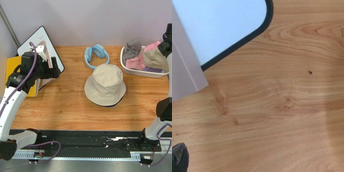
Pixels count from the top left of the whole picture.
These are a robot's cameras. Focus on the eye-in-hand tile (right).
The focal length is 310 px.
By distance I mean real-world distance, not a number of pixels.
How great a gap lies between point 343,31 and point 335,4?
0.139ft

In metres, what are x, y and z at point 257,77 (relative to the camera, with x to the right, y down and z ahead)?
(0.000, -0.010, 0.435)

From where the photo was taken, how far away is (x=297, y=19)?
45.7 centimetres

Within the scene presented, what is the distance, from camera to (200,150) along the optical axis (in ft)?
1.339

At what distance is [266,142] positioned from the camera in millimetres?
423

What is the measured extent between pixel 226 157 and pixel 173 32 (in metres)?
0.189

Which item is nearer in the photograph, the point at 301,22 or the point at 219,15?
the point at 219,15

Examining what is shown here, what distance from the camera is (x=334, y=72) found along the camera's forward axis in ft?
1.491

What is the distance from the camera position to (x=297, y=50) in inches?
17.73

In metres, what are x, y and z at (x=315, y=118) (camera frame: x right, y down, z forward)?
(0.082, 0.047, 0.439)

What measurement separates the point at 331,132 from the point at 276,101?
9.2 cm

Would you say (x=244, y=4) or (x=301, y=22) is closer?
(x=244, y=4)

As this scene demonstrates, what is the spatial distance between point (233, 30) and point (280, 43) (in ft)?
0.521

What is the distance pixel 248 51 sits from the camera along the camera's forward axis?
1.438 ft

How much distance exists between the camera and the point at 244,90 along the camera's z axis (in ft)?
1.409

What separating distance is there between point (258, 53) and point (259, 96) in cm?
6.1

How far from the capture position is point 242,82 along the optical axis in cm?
43.1

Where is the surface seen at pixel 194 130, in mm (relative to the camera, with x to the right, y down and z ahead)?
(-83, 58, 411)

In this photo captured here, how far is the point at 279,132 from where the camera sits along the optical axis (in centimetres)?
42.8

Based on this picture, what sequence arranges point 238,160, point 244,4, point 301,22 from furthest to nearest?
point 301,22
point 238,160
point 244,4

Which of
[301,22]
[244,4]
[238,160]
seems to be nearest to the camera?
[244,4]

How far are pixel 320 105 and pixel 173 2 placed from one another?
0.793 feet

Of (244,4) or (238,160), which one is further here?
(238,160)
